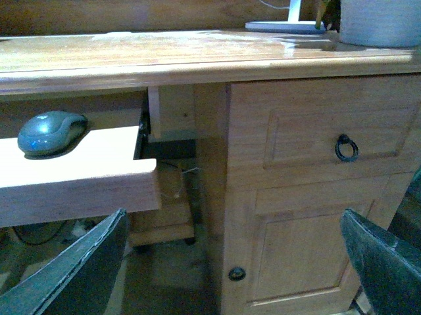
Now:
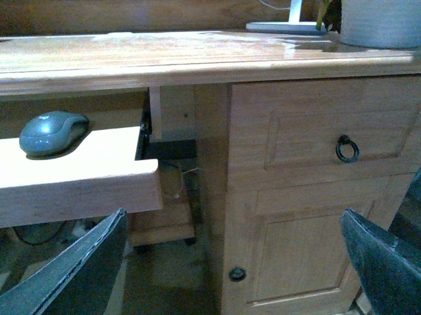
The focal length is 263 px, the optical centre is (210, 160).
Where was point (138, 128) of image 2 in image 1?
[137, 127]
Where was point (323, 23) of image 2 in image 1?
[322, 23]
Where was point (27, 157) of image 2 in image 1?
[25, 156]
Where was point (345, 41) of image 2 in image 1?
[344, 40]
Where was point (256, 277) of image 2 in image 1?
[256, 277]
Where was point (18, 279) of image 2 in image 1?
[18, 280]
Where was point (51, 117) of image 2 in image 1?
[49, 116]
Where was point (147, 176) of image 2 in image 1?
[145, 175]
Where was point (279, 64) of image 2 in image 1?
[278, 63]
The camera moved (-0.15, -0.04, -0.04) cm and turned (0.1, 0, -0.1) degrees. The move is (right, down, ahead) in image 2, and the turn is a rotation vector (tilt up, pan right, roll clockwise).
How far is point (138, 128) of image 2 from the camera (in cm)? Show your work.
Same point in image 1: (137, 127)
Lens distortion: small
Without the rotation = (137, 127) rotated by (-0.1, 0, 0.1) degrees = (137, 127)
Disparity in x = 137 - 138 = -1 px, too small to triangulate
Depth by eye ≈ 34.4 cm
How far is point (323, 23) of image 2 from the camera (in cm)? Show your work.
Same point in image 1: (322, 23)
Lens distortion: small
Without the rotation = (322, 23) rotated by (-0.1, 0, 0.1) degrees = (322, 24)
Disparity in x = 322 - 323 = -1 px, too small to triangulate
Depth by eye ≈ 62.4 cm
